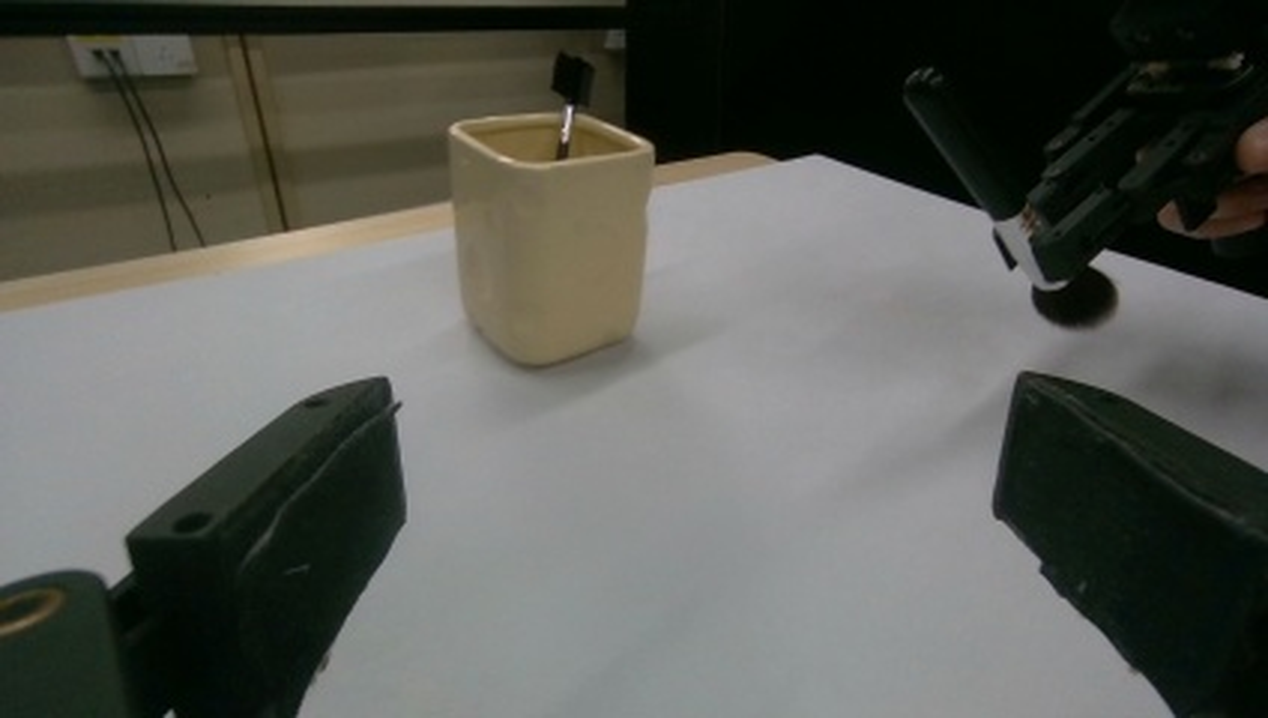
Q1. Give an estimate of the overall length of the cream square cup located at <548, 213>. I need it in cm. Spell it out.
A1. Fourteen centimetres.

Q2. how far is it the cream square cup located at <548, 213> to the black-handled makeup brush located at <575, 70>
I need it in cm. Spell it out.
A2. Eleven centimetres.

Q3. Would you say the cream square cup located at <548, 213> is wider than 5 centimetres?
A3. Yes.

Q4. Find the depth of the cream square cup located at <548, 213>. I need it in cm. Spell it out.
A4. Twenty-nine centimetres.

